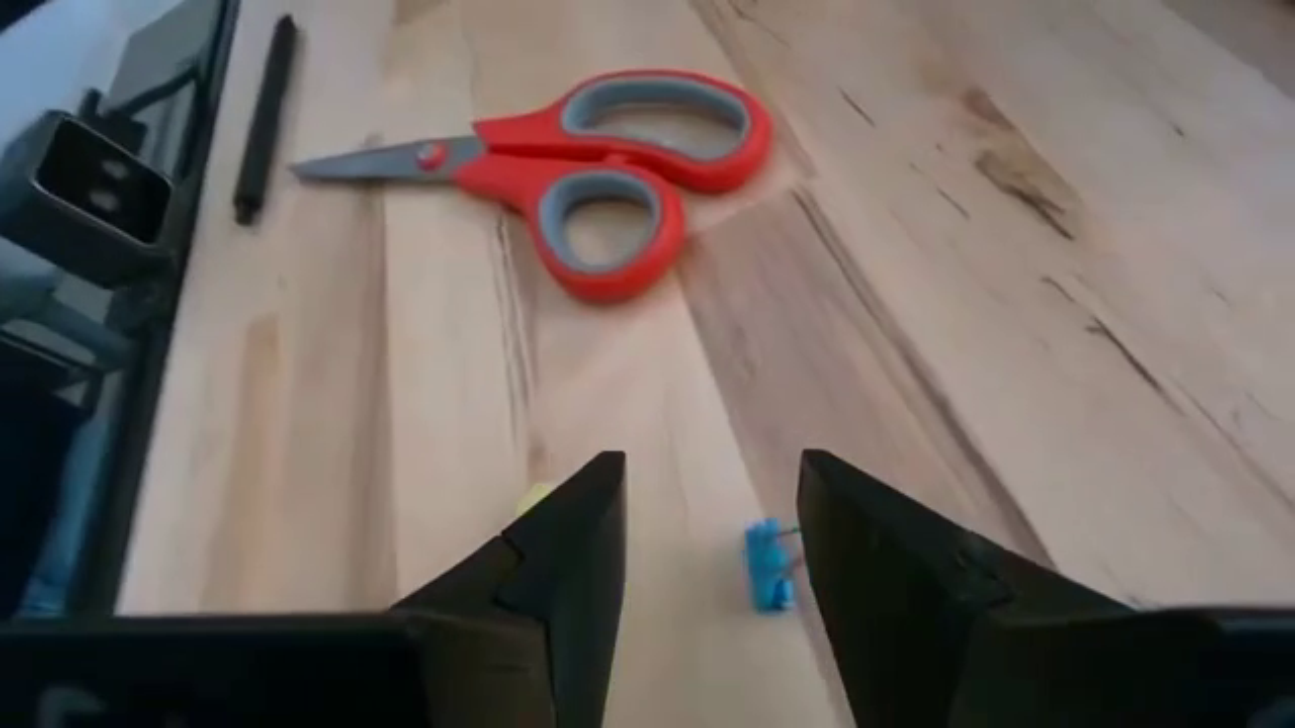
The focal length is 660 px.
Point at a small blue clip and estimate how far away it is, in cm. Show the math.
Position in the image: (765, 555)
Opposite edges: (769, 518), (769, 611)
Apparent span = 611 - 518 = 93 px
Real span: about 1.7 cm
Distance from the camera = focal length * real span / apparent span = 660 * 1.7 / 93 = 12.1 cm
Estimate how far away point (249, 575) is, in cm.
17.0
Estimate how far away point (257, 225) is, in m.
0.253
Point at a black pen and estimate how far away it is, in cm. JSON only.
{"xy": [264, 134], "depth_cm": 27.8}
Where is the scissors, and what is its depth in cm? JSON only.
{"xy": [537, 160], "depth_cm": 19.7}
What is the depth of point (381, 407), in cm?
18.2
